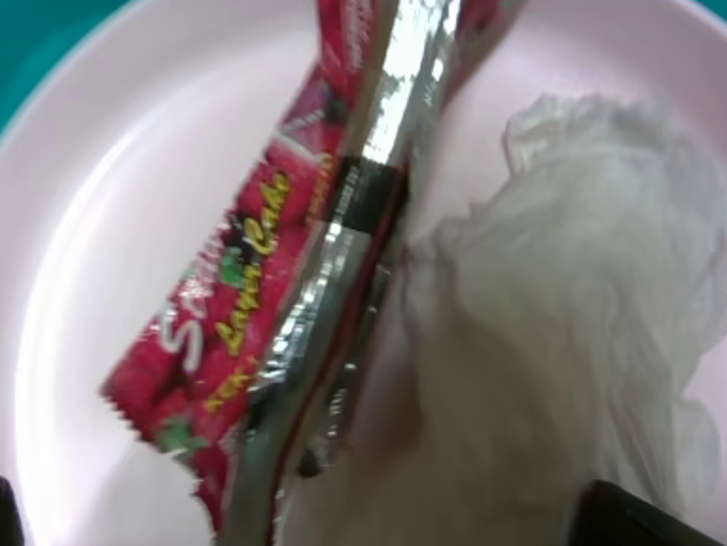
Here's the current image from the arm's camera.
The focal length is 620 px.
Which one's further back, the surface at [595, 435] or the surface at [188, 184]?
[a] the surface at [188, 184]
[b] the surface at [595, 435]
a
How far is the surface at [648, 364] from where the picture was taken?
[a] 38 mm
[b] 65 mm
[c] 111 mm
c
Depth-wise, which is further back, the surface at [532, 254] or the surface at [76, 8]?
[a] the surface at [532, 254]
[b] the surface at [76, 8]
b
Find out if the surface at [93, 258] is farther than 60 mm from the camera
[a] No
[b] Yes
b
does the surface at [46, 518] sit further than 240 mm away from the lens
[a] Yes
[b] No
b
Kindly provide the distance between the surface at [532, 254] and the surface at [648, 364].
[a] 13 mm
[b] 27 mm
b
